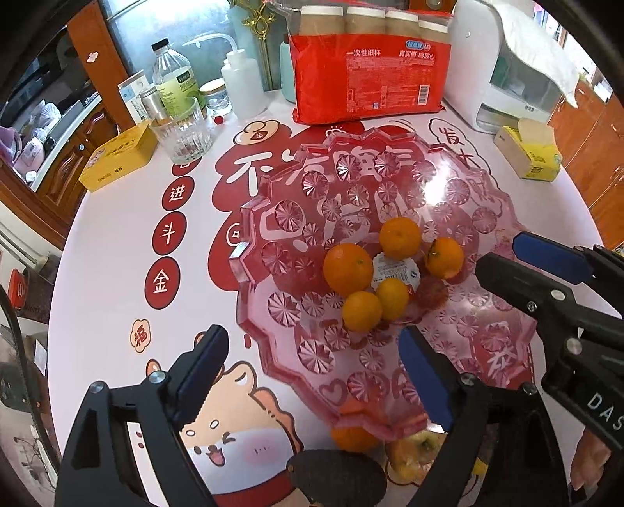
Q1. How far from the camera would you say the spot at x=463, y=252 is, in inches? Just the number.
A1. 7.8

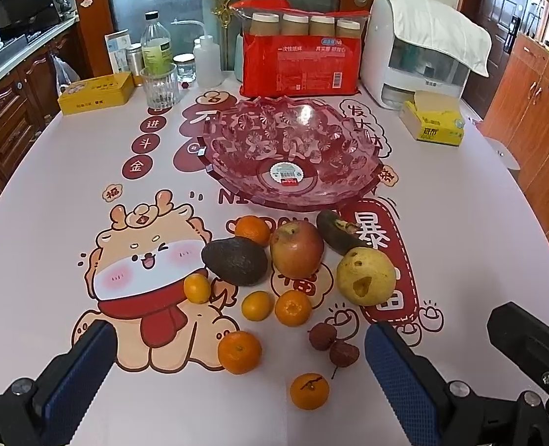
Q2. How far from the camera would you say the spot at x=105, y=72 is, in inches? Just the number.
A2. 26.9

